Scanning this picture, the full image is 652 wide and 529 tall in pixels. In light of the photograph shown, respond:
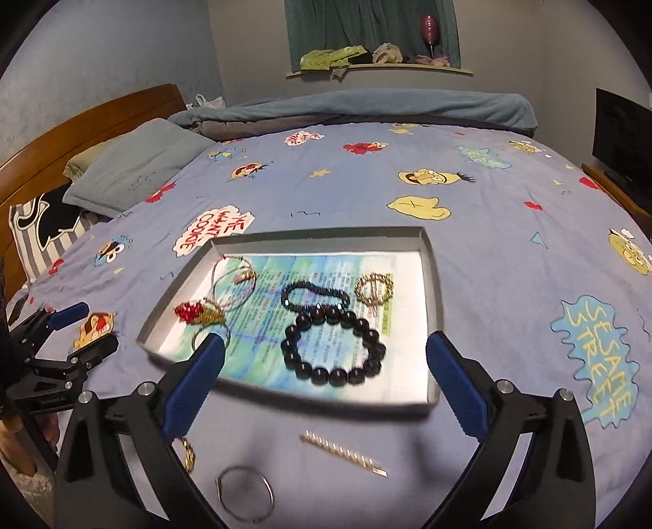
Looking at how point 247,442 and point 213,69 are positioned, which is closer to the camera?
point 247,442

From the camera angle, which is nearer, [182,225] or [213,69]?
[182,225]

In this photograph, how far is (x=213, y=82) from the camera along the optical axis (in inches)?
64.95

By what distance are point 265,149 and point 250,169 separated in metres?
0.184

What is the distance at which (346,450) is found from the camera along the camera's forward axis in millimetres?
139

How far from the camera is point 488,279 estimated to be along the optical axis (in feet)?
0.751

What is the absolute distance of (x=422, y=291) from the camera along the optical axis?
234 mm

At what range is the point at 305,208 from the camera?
419mm

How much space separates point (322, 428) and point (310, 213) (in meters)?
0.318

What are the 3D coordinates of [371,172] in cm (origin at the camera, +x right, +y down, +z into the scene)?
(10.4, -20.1, 50.1)

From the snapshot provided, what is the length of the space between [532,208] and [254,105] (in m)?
1.221

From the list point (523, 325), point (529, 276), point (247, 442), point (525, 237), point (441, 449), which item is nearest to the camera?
point (441, 449)

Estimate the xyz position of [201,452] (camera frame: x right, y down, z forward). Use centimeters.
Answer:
(-10.0, 15.2, 14.5)

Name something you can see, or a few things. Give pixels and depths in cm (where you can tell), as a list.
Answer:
- grey tray [435, 285]: 20.6 cm
- silver ring [245, 493]
- bed [489, 252]: 25.9 cm
- black bead bracelet [333, 351]

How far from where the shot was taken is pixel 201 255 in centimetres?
32.4

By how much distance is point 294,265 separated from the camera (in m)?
0.305

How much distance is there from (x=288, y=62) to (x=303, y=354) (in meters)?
2.352

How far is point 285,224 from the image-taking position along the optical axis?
38.8 centimetres
